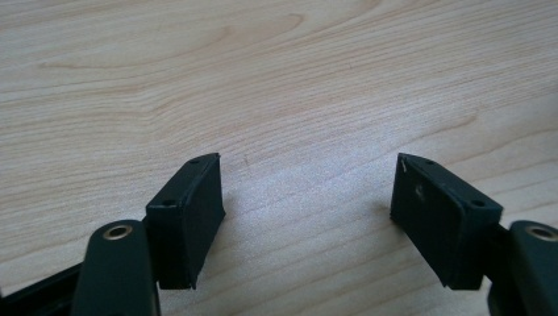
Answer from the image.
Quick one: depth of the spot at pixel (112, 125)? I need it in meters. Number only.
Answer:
0.126
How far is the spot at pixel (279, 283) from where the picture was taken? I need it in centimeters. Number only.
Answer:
9.4
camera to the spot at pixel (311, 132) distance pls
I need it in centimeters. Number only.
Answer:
12.4
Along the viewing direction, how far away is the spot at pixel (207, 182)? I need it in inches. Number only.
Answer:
3.1
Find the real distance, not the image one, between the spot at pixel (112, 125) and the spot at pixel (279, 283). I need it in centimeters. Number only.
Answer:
9.8
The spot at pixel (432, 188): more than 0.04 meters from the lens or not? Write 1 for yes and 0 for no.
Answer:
1
